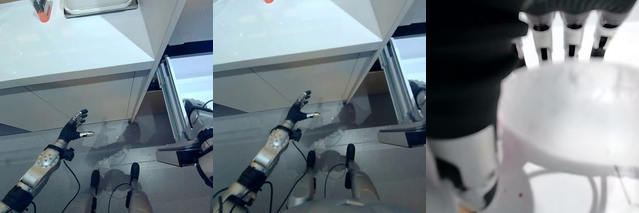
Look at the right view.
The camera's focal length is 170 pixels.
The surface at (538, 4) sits 8.8 cm from the camera.
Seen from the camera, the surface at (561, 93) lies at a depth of 13.2 cm.
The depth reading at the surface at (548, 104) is 13.5 cm.
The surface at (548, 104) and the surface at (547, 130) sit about 2.1 cm from each other.
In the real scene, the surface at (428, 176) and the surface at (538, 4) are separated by 14.2 cm, point to point.
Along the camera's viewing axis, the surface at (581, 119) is 13.2 cm out.
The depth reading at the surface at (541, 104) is 13.6 cm.
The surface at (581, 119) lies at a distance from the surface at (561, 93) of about 2.6 cm.
